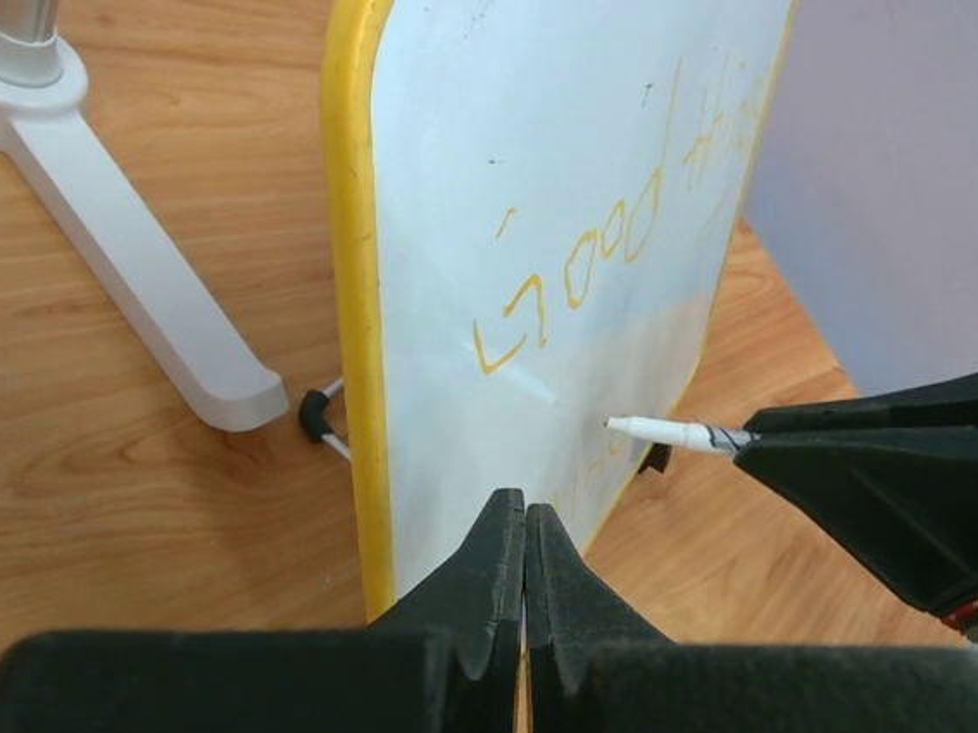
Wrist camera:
[request] What's the forward offset of the white marker seen at (689,435) from the fingertips along the tool axis? (in inches)
[reply] 3.3 inches
[request] What's the forward offset of the white pole stand seen at (4,81) from the fingertips along the tool axis? (in inches)
[reply] 8.3 inches
[request] What's the forward offset of the whiteboard seen at (561,125) from the fingertips along the tool axis? (in inches)
[reply] 3.2 inches
[request] Identify whether the white pole stand seen at (4,81) is left or right of the gripper in the image.
[reply] Left
[request] So is the white marker seen at (689,435) left of the fingers, or right of them?
[reply] Right
